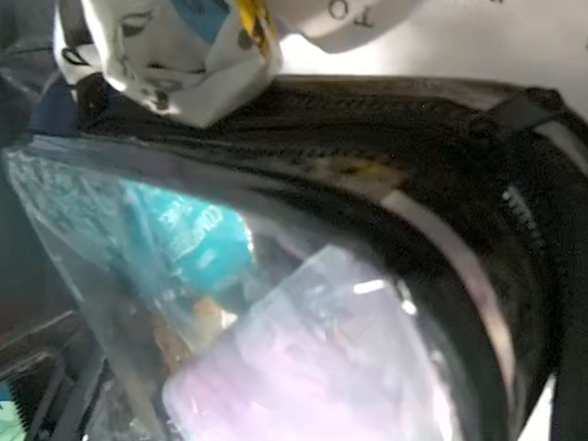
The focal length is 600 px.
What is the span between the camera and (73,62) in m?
0.166

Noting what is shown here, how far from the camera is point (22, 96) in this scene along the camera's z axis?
220 mm

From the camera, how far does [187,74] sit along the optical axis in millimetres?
135

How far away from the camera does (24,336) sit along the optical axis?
207 millimetres

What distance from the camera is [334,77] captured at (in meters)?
0.125

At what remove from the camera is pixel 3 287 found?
0.755 ft

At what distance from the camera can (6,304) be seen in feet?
0.760

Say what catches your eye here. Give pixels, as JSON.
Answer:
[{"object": "clear black-edged toiletry pouch", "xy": [295, 353]}]
